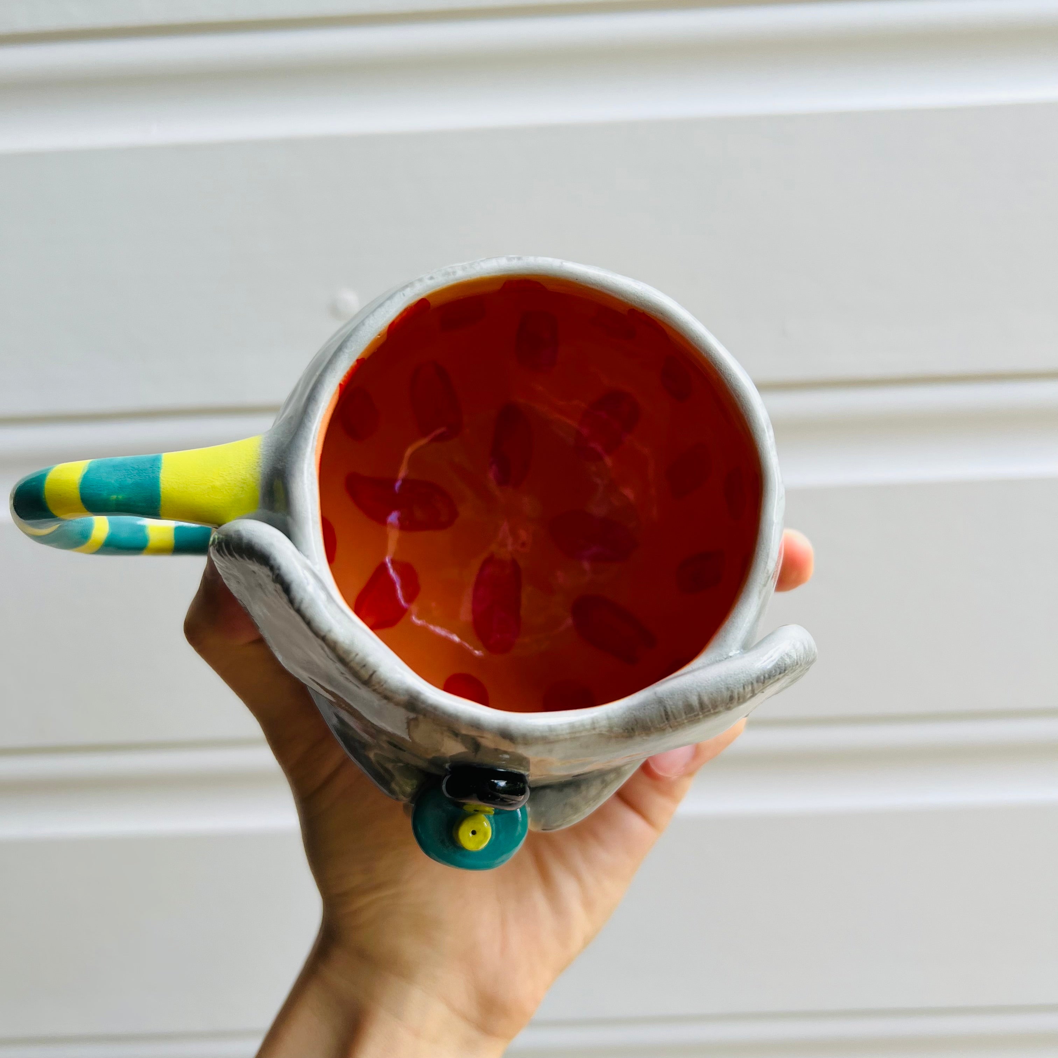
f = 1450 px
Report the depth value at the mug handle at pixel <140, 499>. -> around 0.254m
